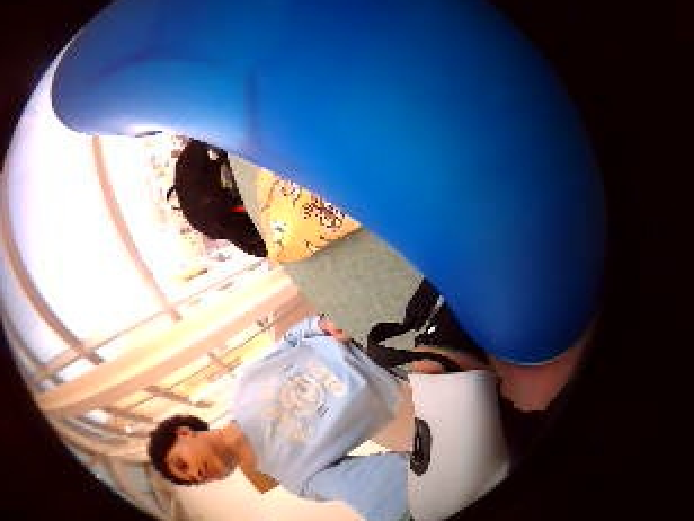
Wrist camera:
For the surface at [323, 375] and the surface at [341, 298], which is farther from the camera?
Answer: The surface at [323, 375].
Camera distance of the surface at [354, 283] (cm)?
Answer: 26.3 centimeters.
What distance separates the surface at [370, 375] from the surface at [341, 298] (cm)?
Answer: 29.0 centimeters.
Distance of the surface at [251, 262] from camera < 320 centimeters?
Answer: Yes.
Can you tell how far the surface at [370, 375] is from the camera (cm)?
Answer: 43.1 centimeters.
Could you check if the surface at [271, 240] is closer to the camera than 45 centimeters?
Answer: Yes.
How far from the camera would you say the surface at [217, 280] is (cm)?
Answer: 150.0 centimeters.
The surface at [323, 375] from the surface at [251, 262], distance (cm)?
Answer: 173.5 centimeters.
